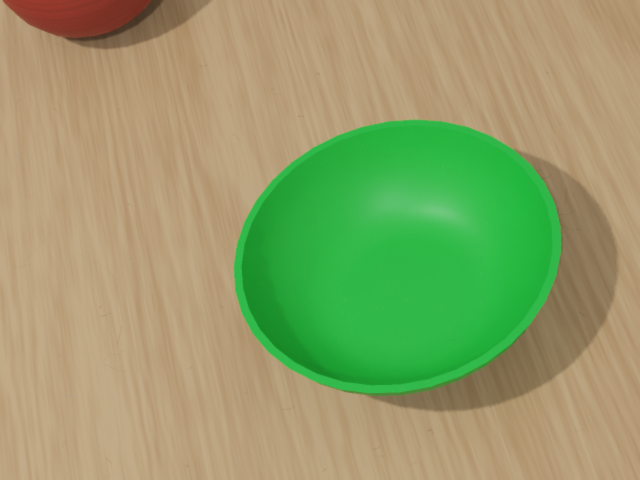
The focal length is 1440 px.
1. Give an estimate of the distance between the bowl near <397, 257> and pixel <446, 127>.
Taking depth into account, the bowl near <397, 257> and pixel <446, 127> are 0.053 m apart.
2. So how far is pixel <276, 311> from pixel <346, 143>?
The distance of pixel <276, 311> from pixel <346, 143> is about 0.072 m.
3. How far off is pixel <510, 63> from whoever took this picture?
From the lens, pixel <510, 63> is about 0.598 m away.
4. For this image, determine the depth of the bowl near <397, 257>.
The depth of the bowl near <397, 257> is 0.548 m.
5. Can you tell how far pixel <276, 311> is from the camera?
Pixel <276, 311> has a depth from the camera of 0.529 m.
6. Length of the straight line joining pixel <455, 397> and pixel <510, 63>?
The distance from pixel <455, 397> to pixel <510, 63> is 0.158 m.
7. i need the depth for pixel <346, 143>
The distance between the lens and pixel <346, 143> is 0.550 m.
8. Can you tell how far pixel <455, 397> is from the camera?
Seen from the camera, pixel <455, 397> lies at a depth of 0.513 m.
